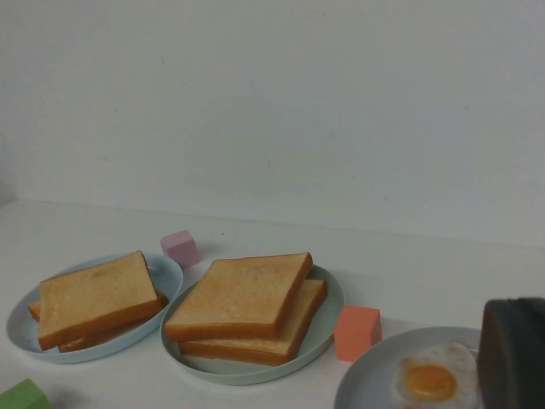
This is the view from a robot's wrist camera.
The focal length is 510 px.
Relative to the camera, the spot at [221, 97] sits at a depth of 68.8 cm.
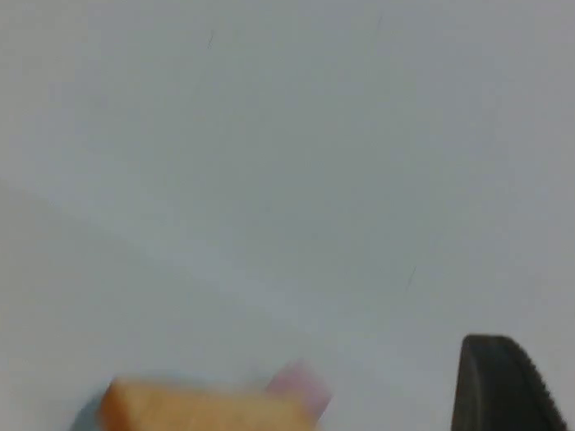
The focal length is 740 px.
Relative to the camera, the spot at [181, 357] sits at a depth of 58.9 cm.
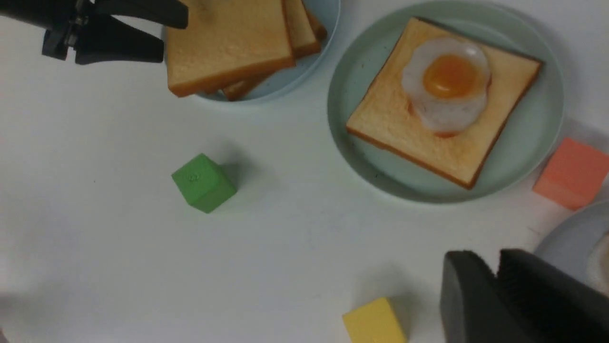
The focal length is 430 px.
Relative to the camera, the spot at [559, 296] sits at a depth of 8.6 cm.
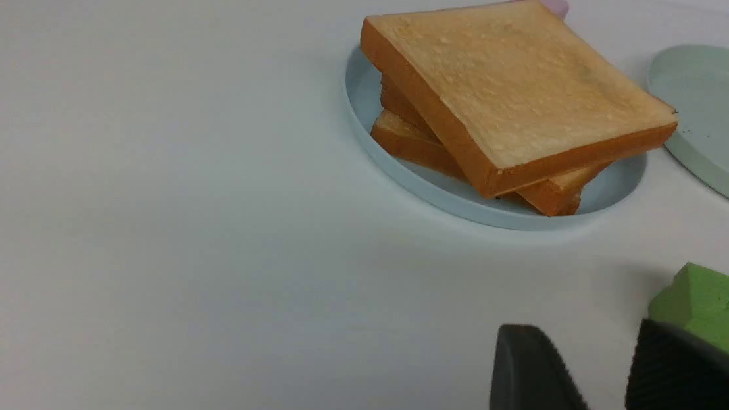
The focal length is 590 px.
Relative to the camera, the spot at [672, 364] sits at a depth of 10.3 cm.
